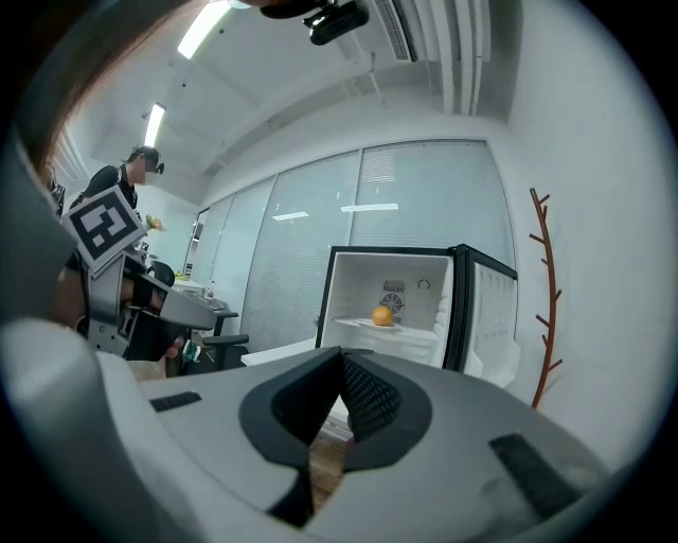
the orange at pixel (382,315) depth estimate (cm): 47.8
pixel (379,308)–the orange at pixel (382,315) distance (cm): 3.0
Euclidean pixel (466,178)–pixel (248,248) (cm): 208.5
